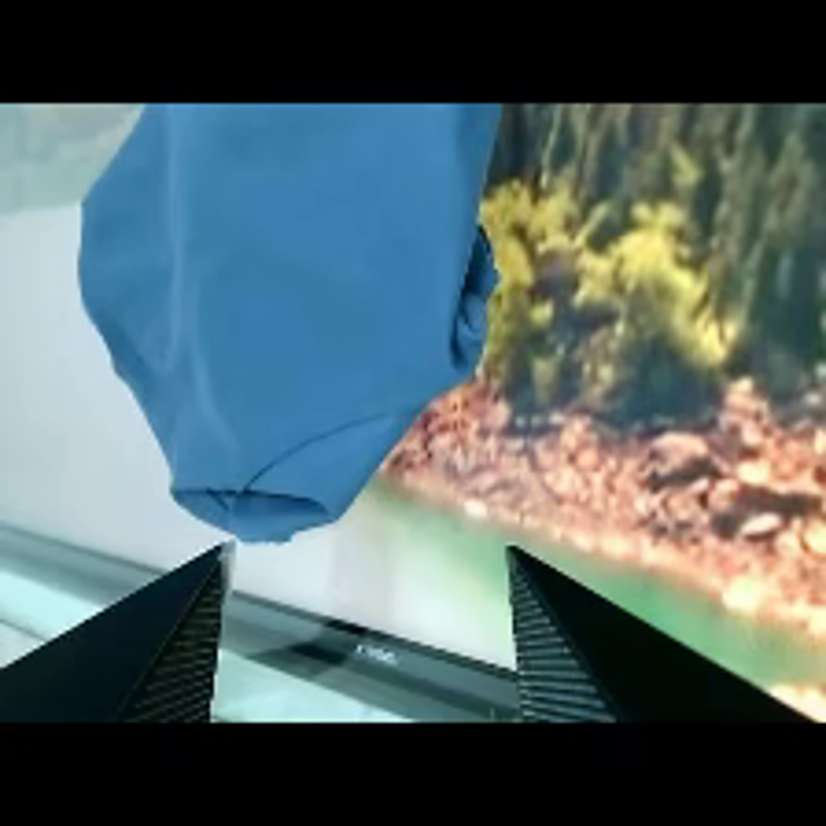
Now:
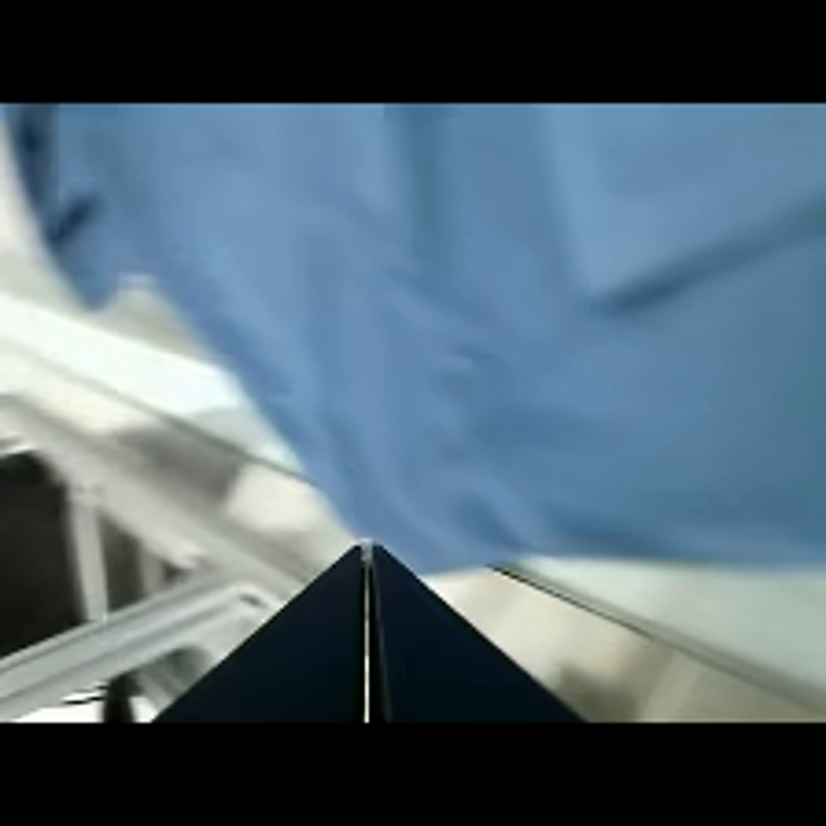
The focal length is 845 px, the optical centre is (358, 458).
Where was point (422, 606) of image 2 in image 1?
on the gripper
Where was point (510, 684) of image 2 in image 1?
on the gripper
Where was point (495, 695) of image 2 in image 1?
on the gripper
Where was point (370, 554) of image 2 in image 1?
on the gripper
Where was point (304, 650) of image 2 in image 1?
on the gripper
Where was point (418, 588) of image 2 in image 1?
on the gripper
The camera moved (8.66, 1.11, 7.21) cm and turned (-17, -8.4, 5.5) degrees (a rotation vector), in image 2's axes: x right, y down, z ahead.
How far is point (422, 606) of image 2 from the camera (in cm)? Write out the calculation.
Same point in image 1: it moves with the camera, so can't triangulate
Depth by eye ≈ 16.1 cm
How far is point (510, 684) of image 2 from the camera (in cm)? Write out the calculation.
Same point in image 1: it moves with the camera, so can't triangulate
Depth by eye ≈ 13.1 cm
